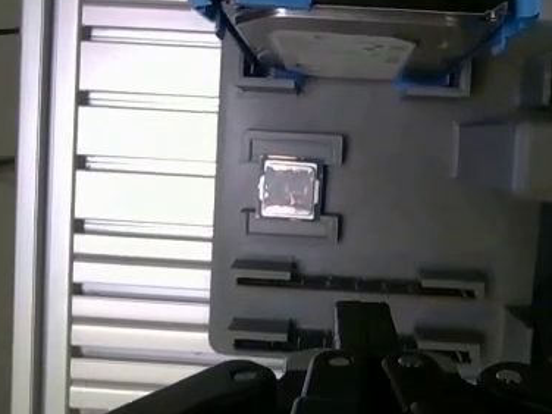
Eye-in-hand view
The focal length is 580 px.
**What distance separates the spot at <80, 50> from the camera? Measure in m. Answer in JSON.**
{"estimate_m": 0.356}

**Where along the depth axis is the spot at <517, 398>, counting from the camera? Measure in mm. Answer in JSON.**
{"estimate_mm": 102}

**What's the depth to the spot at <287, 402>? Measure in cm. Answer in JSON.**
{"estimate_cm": 11.4}

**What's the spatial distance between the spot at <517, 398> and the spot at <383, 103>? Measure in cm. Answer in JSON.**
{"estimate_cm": 25.1}

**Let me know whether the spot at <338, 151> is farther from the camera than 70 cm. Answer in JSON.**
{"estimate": false}

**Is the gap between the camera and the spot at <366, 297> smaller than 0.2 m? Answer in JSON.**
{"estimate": false}

